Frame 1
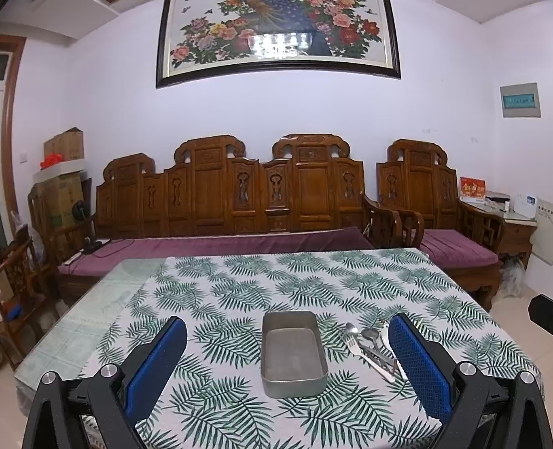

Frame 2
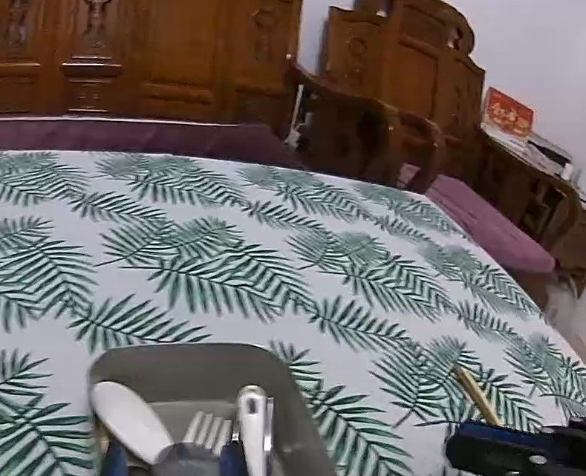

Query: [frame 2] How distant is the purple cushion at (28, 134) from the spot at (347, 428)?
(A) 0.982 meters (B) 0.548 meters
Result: (A)
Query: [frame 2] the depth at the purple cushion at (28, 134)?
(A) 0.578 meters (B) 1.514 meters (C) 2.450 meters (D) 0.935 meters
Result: (D)
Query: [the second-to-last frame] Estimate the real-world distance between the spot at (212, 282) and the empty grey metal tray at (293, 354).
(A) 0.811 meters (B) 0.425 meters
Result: (B)
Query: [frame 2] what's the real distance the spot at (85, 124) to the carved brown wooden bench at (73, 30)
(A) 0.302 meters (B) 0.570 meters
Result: (A)
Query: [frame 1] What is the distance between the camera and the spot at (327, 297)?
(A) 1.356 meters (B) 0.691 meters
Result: (B)
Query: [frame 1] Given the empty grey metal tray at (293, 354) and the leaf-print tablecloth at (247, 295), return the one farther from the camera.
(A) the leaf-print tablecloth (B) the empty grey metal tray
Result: (A)
